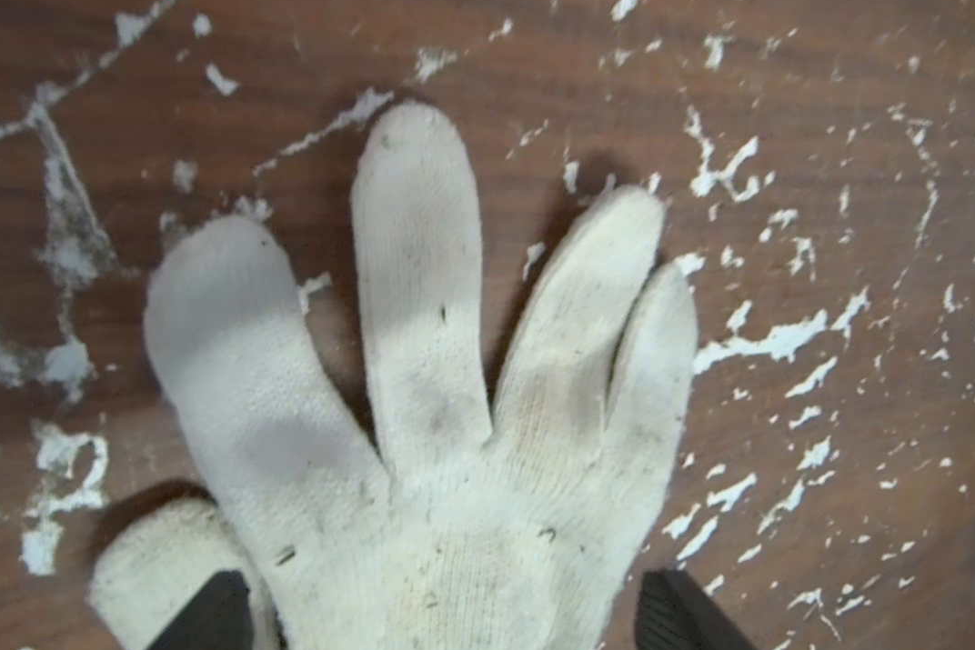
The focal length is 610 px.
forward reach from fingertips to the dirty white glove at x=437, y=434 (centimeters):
4
